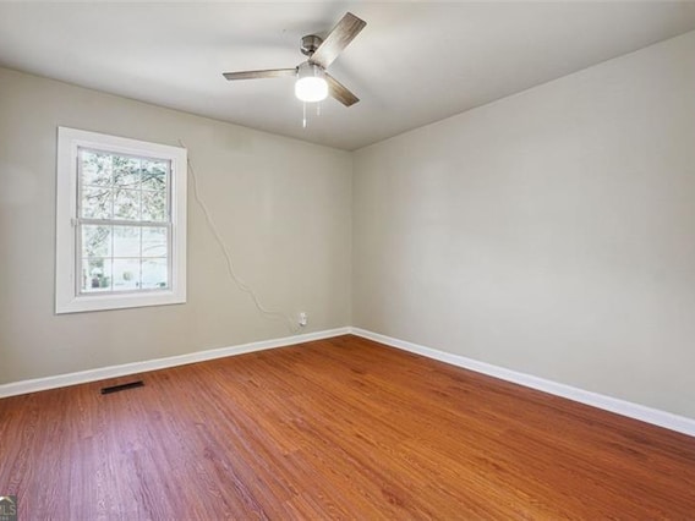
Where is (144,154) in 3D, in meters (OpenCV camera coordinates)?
(-1.97, -1.03, 3.27)

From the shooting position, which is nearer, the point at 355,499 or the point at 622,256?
the point at 355,499

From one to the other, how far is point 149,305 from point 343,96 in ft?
8.59

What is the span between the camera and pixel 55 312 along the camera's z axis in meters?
2.81

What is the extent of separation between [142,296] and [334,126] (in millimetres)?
2701

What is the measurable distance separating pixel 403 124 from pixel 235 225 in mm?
2194

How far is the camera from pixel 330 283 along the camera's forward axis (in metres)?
4.74

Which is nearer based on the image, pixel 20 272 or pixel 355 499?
pixel 355 499

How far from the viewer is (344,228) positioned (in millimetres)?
4877

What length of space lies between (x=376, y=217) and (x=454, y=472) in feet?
10.5

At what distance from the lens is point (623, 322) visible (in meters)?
2.60

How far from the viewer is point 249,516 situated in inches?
59.3

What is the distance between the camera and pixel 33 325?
107 inches

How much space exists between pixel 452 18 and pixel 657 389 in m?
2.81

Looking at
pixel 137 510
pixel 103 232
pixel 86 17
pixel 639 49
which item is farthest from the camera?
pixel 103 232

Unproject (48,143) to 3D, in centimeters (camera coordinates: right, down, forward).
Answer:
(-250, -98, 278)

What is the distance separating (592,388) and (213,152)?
4.08 m

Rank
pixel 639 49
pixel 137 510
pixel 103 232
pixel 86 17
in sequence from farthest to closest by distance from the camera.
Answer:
pixel 103 232 > pixel 639 49 > pixel 86 17 > pixel 137 510

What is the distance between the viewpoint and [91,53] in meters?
2.42

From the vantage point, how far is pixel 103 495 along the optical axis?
160 cm

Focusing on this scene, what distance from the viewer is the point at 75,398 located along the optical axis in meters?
2.63

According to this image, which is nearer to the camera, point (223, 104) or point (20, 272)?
point (20, 272)

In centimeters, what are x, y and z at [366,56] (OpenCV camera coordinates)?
(13, -149, 254)
